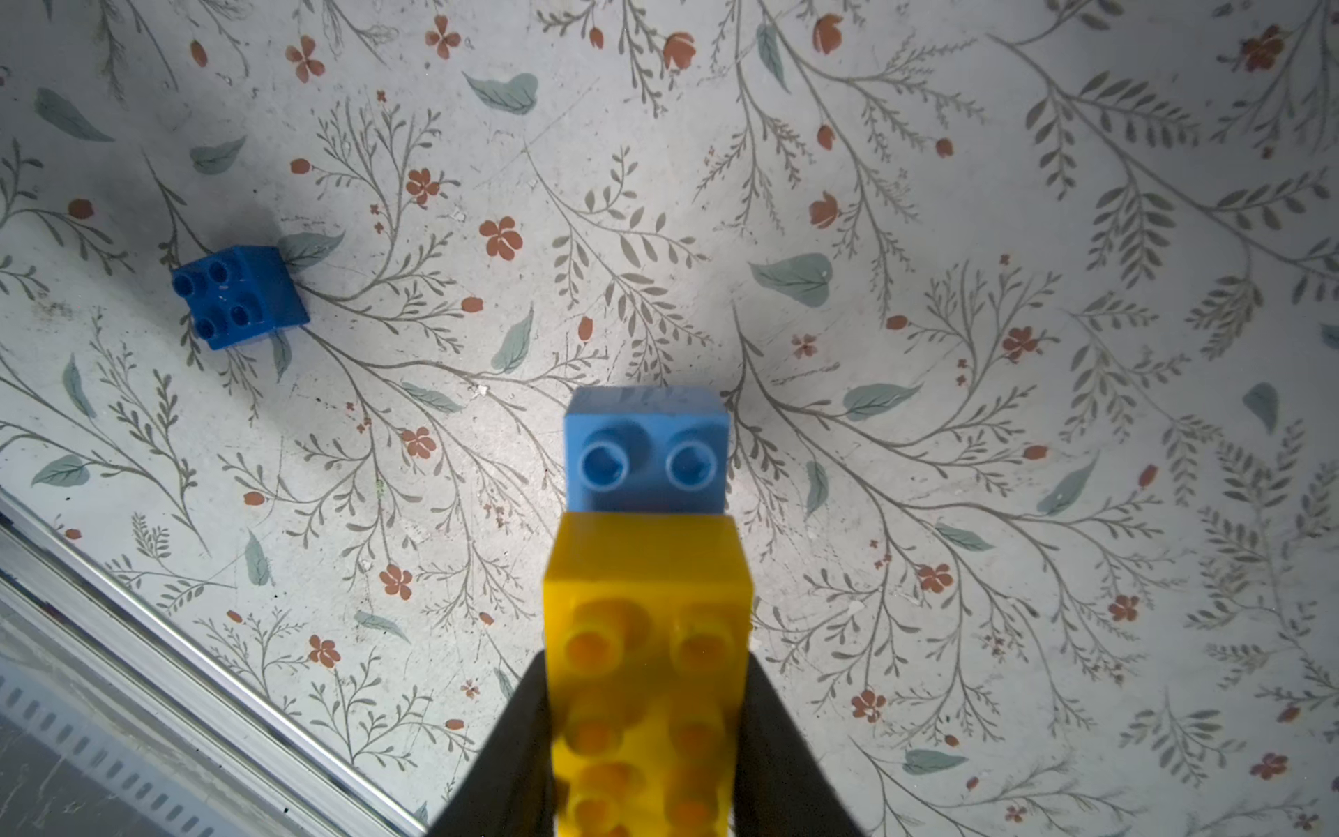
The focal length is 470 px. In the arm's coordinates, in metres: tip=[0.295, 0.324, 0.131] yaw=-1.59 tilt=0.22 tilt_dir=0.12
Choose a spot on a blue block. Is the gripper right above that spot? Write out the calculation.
Blue block: pixel (648, 437)
Where the gripper would land: (652, 677)
Offset right in the picture ≈ -0.002 m
Offset up in the picture ≈ 0.047 m
Picture right, in the arm's axes = (cos(yaw), sin(yaw)) = (cos(-1.59), sin(-1.59)) = (-0.019, -1.000)
Picture up, in the arm's axes = (-sin(yaw), cos(yaw)) = (1.000, -0.019)
Move = offset right · picture right + offset up · picture up = -0.002 · (-0.019, -1.000) + 0.047 · (1.000, -0.019) = (0.047, 0.001) m
New position = tip + move = (0.295, 0.324) + (0.047, 0.001) = (0.342, 0.325) m
Distance to move = √(0.047² + 0.001²) = 0.047 m
Lined up (within 0.02 m)? 0.047 ≥ 0.02, so no
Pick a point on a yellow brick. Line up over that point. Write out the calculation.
Yellow brick: pixel (648, 585)
Where the gripper would land: (652, 677)
Offset right in the picture ≈ -0.001 m
Offset up in the picture ≈ 0.030 m
Picture right, in the arm's axes = (cos(yaw), sin(yaw)) = (cos(-1.59), sin(-1.59)) = (-0.019, -1.000)
Picture up, in the arm's axes = (-sin(yaw), cos(yaw)) = (1.000, -0.019)
Move = offset right · picture right + offset up · picture up = -0.001 · (-0.019, -1.000) + 0.030 · (1.000, -0.019) = (0.030, 0.000) m
New position = tip + move = (0.295, 0.324) + (0.030, 0.000) = (0.325, 0.324) m
Distance to move = √(0.030² + 0.000²) = 0.030 m
Lined up before moving (within 0.02 m)? 0.030 ≥ 0.02, so no
